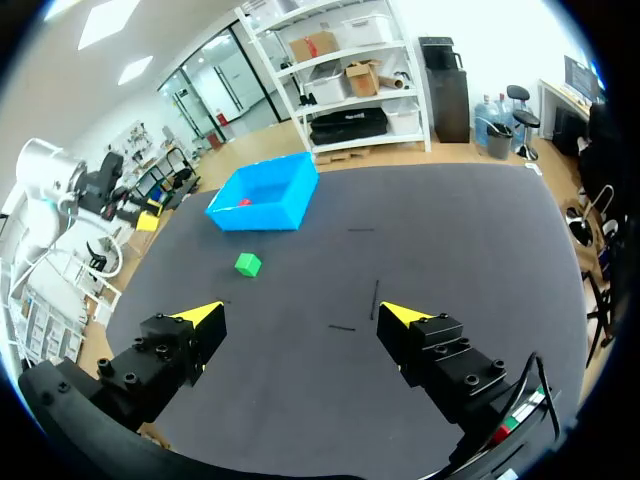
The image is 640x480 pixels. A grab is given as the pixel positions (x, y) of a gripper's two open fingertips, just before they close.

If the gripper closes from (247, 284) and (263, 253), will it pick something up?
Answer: Yes

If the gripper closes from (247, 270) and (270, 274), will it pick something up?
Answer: No

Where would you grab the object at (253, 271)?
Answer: [[232, 276], [271, 255]]

